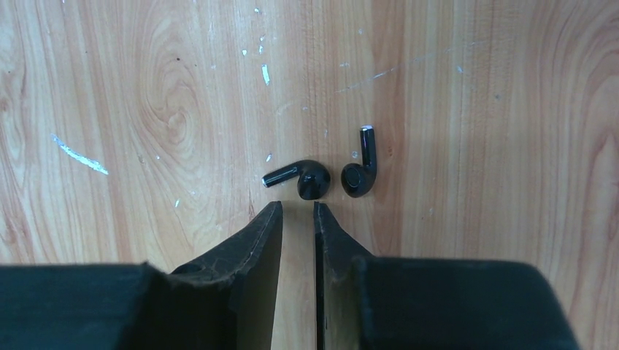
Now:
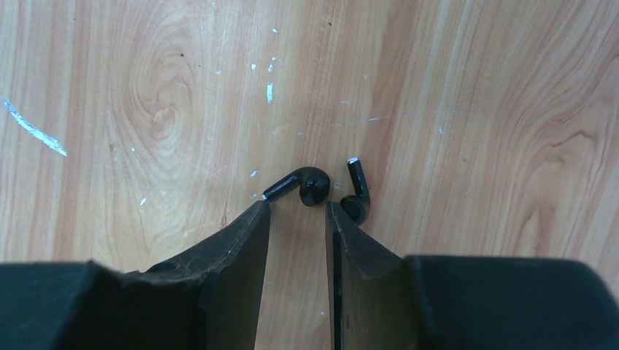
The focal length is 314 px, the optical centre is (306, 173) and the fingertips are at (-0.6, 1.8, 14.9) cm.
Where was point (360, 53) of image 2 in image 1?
[349, 7]
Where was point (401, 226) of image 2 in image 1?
[435, 184]
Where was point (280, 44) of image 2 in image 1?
[265, 22]
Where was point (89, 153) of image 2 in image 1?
[124, 168]
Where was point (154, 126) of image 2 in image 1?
[170, 132]
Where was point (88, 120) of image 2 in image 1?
[117, 139]
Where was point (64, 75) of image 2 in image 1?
[90, 104]
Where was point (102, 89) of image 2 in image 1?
[121, 108]
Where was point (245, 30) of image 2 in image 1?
[229, 19]
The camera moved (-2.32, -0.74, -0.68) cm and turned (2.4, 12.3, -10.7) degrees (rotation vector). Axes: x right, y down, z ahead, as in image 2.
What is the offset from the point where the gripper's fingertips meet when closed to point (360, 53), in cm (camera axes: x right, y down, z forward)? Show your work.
Same point in image 1: (349, 7)
Lens distortion: small
Corrected for the turn = (349, 7) rotated by (-2.4, -12.3, 10.7) degrees = (309, 30)
Disparity in x = 309 - 360 = -51 px
Pixels from centre = 309 - 306 = 3 px
Depth = (focal length * move right - pixels from centre * move ahead) / disparity = (314 * (-2.32) - 3 * (-0.68)) / (-51) = (-728.48 - (-2.04)) / (-51) = -726.44 / (-51) = 14.2 cm
Right of the camera = (x - centre x) * depth / focal length = (360 - 306) * 14.2 / 314 = 2.4 cm
Down from the camera = (y - centre y) * depth / focal length = (53 - 173) * 14.2 / 314 = -5.4 cm
From the fingertips = (right, down, depth) - fingertips = (2.4, -5.4, 14.2) - (-0.6, 1.8, 14.9) = (3.0, -7.2, -0.7) cm
Would the fingertips close on that exact spot? no
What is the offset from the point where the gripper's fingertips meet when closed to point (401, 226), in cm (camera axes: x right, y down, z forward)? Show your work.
Same point in image 1: (435, 184)
Lens distortion: small
Corrected for the turn = (435, 184) rotated by (-2.4, -12.3, 10.7) degrees = (357, 213)
Disparity in x = 357 - 401 = -44 px
Pixels from centre = 357 - 306 = 51 px
Depth = (focal length * move right - pixels from centre * move ahead) / disparity = (314 * (-2.32) - 51 * (-0.68)) / (-44) = (-728.48 - (-34.68)) / (-44) = -693.8 / (-44) = 15.8 cm
Right of the camera = (x - centre x) * depth / focal length = (401 - 306) * 15.8 / 314 = 4.8 cm
Down from the camera = (y - centre y) * depth / focal length = (226 - 173) * 15.8 / 314 = 2.7 cm
From the fingertips = (right, down, depth) - fingertips = (4.8, 2.7, 15.8) - (-0.6, 1.8, 14.9) = (5.4, 0.9, 0.9) cm
Would the fingertips close on that exact spot? no
